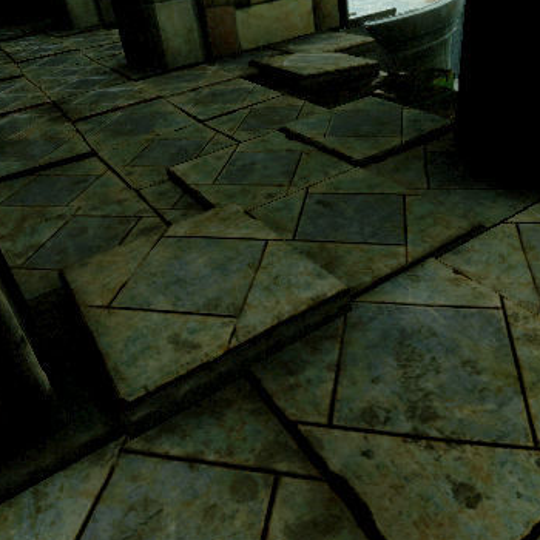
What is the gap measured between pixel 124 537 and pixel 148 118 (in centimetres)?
332

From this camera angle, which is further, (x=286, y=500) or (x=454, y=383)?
(x=454, y=383)

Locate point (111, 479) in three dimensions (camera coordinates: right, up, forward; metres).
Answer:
(-0.42, -0.55, 1.38)

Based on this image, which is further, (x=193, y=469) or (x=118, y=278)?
(x=118, y=278)

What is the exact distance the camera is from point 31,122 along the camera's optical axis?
13.5ft

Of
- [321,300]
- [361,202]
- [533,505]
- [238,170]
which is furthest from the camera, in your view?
[238,170]

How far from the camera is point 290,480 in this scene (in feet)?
4.33

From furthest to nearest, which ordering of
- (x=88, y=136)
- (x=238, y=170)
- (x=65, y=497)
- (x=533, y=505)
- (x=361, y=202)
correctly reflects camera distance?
1. (x=88, y=136)
2. (x=238, y=170)
3. (x=361, y=202)
4. (x=65, y=497)
5. (x=533, y=505)

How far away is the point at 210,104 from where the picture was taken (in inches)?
158

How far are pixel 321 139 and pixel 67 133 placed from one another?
210cm

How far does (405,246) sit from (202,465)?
112cm

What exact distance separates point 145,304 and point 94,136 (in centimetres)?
248

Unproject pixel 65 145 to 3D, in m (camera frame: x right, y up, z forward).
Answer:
(-1.49, 0.92, 3.55)

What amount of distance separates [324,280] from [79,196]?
1824mm

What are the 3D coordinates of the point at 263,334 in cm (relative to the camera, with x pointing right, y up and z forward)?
(-2, -19, 157)

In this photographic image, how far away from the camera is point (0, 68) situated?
6.04 meters

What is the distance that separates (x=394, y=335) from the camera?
64.5 inches

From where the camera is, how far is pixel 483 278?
72.6 inches

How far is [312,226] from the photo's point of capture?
2.17m

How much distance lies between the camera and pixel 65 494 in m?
1.36

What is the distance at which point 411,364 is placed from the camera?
1.53 m

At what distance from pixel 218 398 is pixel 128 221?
4.24 feet

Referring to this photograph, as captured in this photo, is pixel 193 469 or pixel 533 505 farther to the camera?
pixel 193 469
